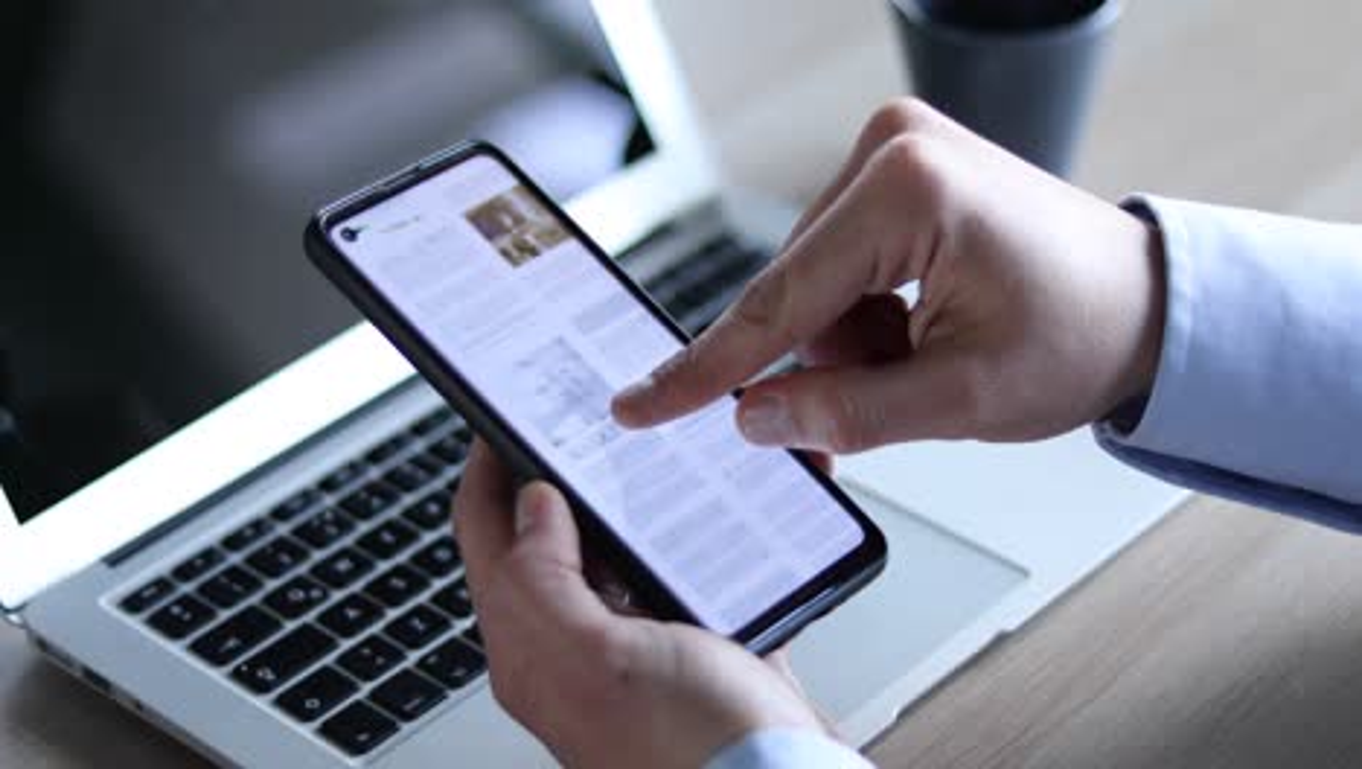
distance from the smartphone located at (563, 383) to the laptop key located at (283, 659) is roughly 118 millimetres
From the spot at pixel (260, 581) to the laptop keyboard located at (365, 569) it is 31 millimetres.
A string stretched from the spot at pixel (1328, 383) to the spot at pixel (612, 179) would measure 270 millimetres.
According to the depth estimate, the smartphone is 778 millimetres from the camera.
